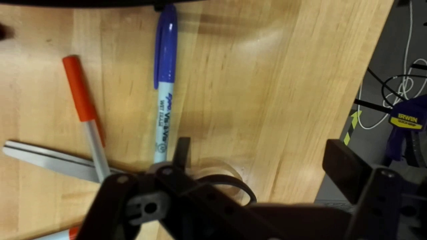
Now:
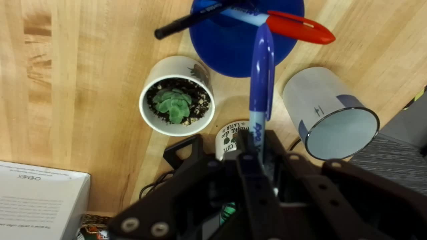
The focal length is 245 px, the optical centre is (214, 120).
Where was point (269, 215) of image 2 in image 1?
on the gripper
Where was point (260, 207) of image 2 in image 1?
on the gripper
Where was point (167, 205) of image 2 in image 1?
on the gripper
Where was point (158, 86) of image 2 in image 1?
out of view
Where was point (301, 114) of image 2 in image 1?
out of view
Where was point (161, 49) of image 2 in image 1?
out of view
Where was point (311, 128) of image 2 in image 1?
out of view
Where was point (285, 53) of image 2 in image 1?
out of view
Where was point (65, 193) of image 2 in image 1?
out of view
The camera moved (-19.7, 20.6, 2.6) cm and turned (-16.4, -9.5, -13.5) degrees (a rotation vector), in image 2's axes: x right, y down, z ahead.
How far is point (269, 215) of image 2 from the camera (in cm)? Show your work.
Same point in image 1: it moves with the camera, so can't triangulate
Estimated depth ≈ 7.9 cm
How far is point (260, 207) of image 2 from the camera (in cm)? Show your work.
Same point in image 1: it moves with the camera, so can't triangulate
Estimated depth ≈ 8.4 cm
